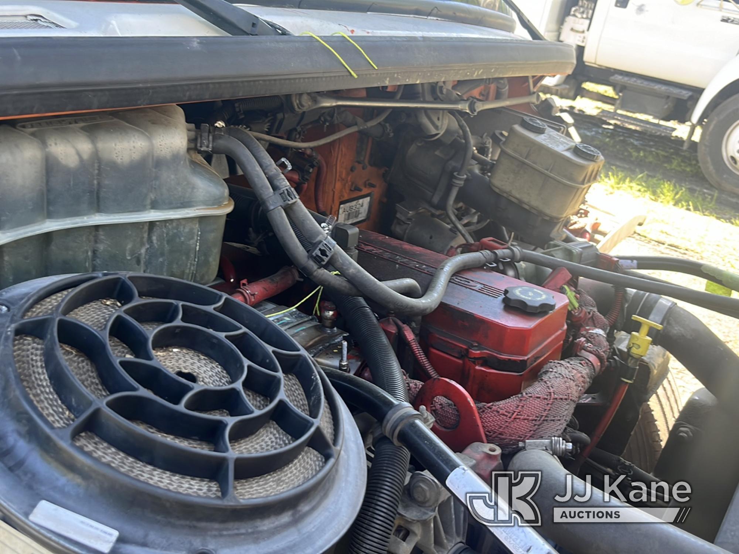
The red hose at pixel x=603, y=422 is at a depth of 1.97m.
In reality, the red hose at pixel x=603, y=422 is 0.02m wide.
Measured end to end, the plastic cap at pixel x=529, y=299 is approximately 0.10m.
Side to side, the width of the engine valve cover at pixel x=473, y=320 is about 0.21m.
